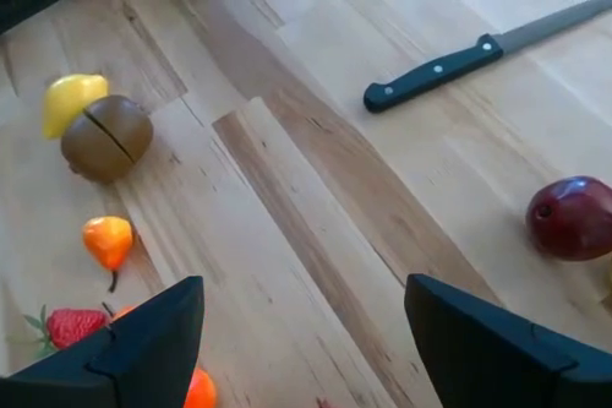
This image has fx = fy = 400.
Query: Suppose a fan blew on the red apple at 579,217 from the side that faces the centre of the picture. Which way would it get pushed, left or right?
Result: right
Query: Someone meant to say 'the left one' of the red apple at 579,217 and the strawberry at 70,325, as the camera sees them, but said 'the right one' by mistake. Which did they intend, the red apple at 579,217 or the strawberry at 70,325?
Result: the strawberry
Query: If the left and right halves of the photo were swapped, would the strawberry at 70,325 end up in the left half?
Result: no
